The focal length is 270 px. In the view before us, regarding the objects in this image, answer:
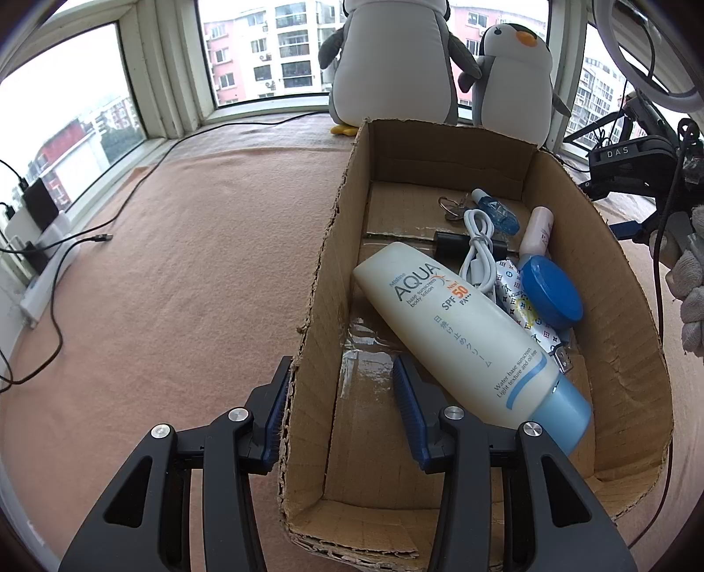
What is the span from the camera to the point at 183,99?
0.35m

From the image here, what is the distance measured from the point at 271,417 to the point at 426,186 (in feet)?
0.73

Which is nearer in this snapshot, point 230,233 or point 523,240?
point 523,240

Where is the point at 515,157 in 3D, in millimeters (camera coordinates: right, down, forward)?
(152, -121, 186)

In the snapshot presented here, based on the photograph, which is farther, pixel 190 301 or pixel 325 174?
pixel 325 174

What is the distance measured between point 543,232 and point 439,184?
0.341 feet

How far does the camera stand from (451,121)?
0.973ft

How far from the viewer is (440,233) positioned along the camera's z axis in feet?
0.54

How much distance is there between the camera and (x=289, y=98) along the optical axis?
41.3cm

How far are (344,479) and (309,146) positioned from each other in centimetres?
33.6

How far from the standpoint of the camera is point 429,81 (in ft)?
0.82

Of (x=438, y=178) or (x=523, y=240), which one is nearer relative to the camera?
(x=523, y=240)

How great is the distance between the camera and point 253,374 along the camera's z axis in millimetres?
134

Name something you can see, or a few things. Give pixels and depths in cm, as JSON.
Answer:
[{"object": "box", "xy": [315, 308], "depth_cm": 8.6}, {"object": "sunscreen", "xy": [466, 339], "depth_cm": 10.6}]

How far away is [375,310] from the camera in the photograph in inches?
5.85

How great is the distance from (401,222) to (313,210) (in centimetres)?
7.2

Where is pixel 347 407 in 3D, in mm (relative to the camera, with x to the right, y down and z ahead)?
(1, 53, 118)

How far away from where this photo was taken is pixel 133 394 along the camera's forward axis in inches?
4.82
